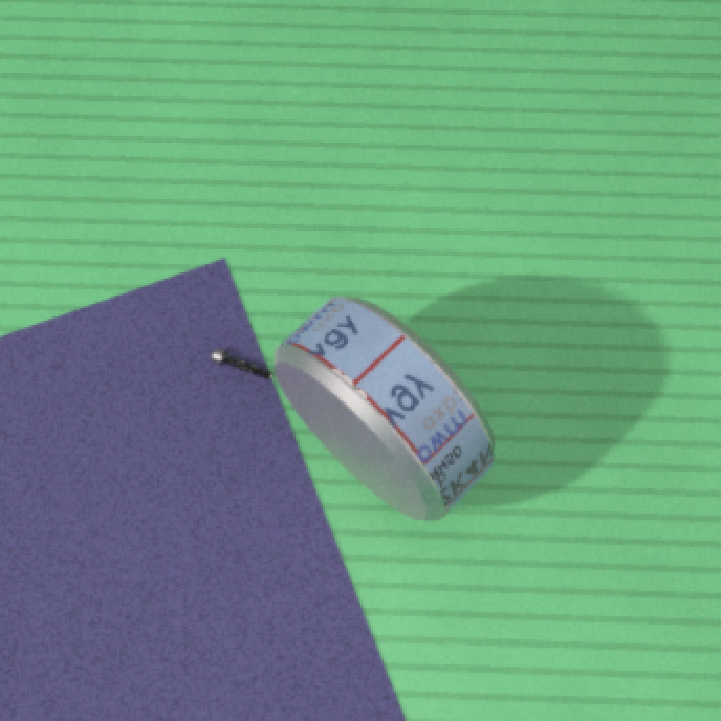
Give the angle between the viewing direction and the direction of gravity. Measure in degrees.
22 degrees.
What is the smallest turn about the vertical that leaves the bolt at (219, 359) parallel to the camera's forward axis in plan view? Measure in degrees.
66 degrees.
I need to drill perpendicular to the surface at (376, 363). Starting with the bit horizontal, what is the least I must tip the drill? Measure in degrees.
87 degrees.
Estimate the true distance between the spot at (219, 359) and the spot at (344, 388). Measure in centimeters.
10.3 cm.
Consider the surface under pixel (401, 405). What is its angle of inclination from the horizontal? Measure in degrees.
18 degrees.
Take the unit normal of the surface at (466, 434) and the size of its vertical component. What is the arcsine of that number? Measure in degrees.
38 degrees.
